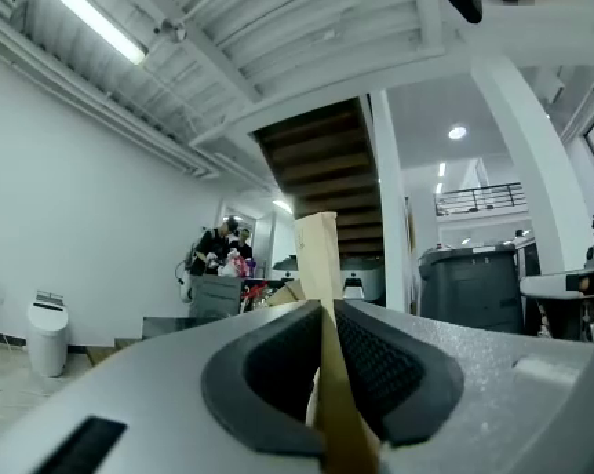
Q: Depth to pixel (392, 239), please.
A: The camera is 1.15 m from pixel (392, 239).
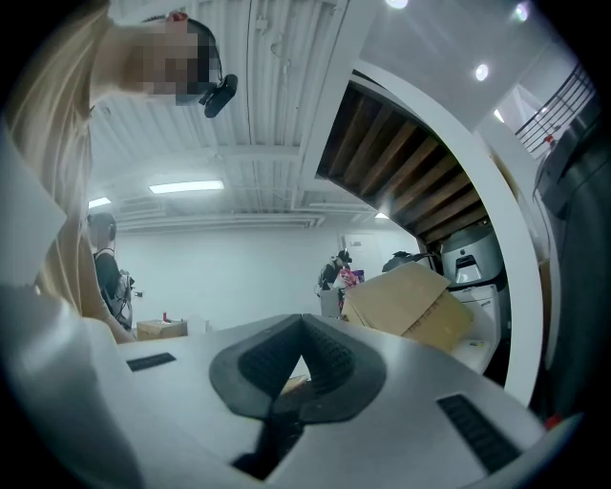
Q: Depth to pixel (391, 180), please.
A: The camera is 1.65 m from pixel (391, 180).
